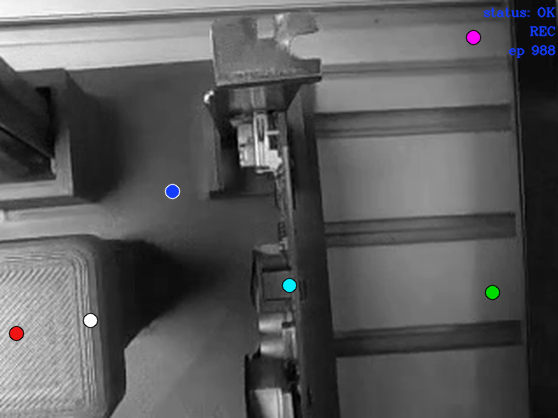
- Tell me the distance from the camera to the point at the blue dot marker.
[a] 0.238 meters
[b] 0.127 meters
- a
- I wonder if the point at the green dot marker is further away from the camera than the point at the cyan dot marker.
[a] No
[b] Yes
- b
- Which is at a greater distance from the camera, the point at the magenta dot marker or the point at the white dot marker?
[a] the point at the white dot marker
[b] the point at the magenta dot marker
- b
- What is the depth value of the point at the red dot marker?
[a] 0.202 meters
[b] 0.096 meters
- b
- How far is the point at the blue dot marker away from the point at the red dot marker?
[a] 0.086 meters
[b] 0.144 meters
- b
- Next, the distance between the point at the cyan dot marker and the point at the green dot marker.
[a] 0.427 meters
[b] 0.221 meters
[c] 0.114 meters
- c
